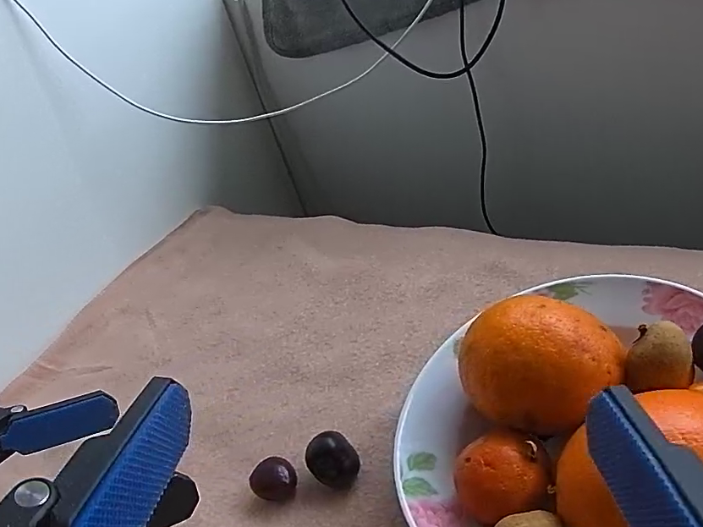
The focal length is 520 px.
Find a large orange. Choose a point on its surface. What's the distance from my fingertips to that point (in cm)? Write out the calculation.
Where the fingertips would meet: pixel (388, 386), depth: about 12.9 cm
Large orange: pixel (533, 356), depth: about 18.5 cm
Ahead = object depth - fingertip depth = 18.5 - 12.9 = 5.6 cm
Right of the fingertips: about 5.4 cm
Down from the fingertips: about 0.5 cm
Total distance = sqrt(ahead^2 + right^2 + down^2) = sqrt(5.6^2 + 5.4^2 + 0.5^2) = 7.8 cm
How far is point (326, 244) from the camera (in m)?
0.410
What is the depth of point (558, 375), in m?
0.180
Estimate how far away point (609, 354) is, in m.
0.186
